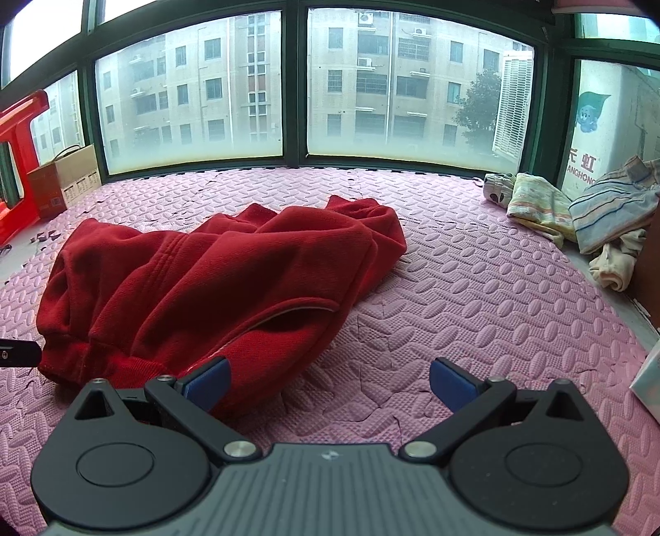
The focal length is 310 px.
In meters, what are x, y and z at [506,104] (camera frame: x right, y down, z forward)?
(0.444, -0.456, 0.576)

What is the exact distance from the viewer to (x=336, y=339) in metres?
0.234

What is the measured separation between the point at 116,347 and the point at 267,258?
12.3 cm

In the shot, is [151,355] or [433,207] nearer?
[151,355]

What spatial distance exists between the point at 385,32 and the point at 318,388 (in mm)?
718

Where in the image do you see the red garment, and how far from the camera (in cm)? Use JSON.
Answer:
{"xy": [215, 280], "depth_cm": 18.6}

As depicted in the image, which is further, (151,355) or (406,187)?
(406,187)

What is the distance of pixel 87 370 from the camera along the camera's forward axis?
159 millimetres

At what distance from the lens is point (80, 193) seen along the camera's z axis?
1.949ft

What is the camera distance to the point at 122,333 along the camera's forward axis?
0.570 ft

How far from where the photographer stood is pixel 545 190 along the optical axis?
0.449 m

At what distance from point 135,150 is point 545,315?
97.5 cm

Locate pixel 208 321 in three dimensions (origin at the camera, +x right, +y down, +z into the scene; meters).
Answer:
(-0.077, 0.023, 0.183)

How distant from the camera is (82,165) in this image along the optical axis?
1.914 feet

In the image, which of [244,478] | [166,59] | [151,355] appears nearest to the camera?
[244,478]

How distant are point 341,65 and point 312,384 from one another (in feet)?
2.200

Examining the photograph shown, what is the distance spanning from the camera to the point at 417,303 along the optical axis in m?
0.271

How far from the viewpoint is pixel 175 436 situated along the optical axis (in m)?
0.054
